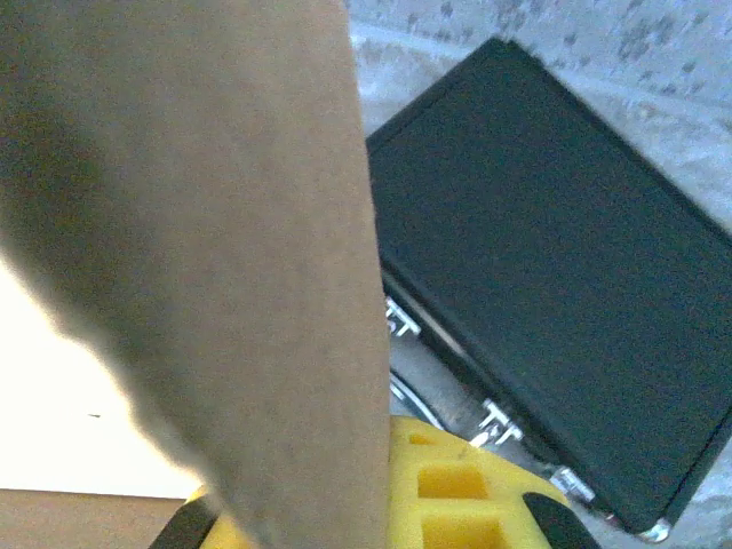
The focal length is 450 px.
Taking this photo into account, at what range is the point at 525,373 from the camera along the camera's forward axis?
26.4 centimetres

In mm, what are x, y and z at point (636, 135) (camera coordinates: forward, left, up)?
(403, -245, 127)

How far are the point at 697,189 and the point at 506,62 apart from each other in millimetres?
221

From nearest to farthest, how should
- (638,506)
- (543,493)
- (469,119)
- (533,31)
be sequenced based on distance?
1. (543,493)
2. (638,506)
3. (469,119)
4. (533,31)

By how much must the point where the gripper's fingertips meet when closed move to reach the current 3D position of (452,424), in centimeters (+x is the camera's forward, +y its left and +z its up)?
(22.2, -5.9, -7.1)

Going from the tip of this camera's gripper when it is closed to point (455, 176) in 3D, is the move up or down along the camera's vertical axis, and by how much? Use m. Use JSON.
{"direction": "up", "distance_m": 0.100}

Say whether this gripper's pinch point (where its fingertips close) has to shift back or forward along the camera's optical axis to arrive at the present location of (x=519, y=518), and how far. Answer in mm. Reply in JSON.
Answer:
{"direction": "back", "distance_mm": 36}

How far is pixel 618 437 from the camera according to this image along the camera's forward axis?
0.261 m

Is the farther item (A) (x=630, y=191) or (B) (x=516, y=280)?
(A) (x=630, y=191)

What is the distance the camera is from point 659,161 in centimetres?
39.8

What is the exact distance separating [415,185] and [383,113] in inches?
4.68

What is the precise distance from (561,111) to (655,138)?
15.2 centimetres

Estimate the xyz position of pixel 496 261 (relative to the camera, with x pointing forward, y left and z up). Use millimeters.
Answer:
(281, -81, 9)

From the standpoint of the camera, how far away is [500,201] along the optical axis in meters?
0.292

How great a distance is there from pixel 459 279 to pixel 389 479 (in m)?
0.217

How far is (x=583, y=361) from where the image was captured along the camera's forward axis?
271 mm

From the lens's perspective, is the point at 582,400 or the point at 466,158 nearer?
the point at 582,400

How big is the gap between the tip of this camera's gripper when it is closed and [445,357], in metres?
0.209

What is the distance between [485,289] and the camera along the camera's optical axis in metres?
0.275

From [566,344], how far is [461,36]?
0.302 metres

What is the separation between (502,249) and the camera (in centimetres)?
28.4

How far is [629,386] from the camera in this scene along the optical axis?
10.65 inches

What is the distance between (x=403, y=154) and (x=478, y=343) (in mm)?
130

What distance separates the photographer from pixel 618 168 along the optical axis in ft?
1.019

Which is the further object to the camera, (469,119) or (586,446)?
(469,119)

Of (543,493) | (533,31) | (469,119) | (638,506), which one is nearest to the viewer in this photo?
(543,493)

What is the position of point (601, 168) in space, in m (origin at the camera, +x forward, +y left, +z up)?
(0.309, -0.163, 0.074)
